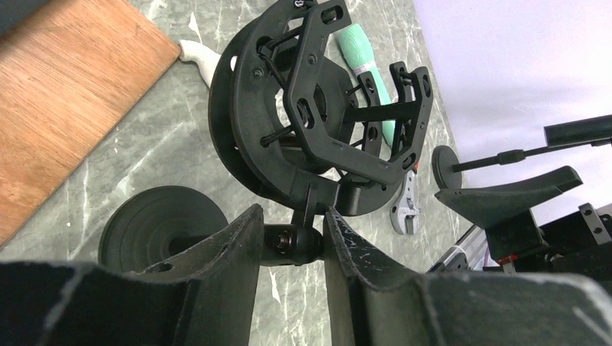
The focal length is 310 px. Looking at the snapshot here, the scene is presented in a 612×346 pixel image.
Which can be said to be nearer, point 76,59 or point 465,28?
point 76,59

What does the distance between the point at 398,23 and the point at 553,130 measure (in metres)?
0.369

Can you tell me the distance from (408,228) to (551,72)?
1.478 ft

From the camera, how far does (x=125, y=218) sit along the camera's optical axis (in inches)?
9.56

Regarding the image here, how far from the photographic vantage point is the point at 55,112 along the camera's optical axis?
8.93 inches

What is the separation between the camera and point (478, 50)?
703 mm

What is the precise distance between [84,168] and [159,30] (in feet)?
0.471

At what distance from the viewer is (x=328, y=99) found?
174 mm

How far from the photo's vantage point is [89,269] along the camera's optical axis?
0.114 feet

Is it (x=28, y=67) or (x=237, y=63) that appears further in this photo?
(x=28, y=67)

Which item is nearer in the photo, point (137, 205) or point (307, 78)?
point (307, 78)

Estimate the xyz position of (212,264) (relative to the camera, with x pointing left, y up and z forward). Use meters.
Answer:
(0.024, -0.023, 0.079)

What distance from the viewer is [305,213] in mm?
141

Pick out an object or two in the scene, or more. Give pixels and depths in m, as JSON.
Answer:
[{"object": "wooden board", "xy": [66, 107], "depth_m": 0.231}, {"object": "wrench", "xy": [405, 212], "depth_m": 0.511}, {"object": "small joint knob", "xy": [292, 243], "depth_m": 0.136}]

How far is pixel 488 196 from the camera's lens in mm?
304

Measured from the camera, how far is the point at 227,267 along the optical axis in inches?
3.22

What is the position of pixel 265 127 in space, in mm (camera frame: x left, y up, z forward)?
(15, 18, 119)

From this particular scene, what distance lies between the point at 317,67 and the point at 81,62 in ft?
0.753
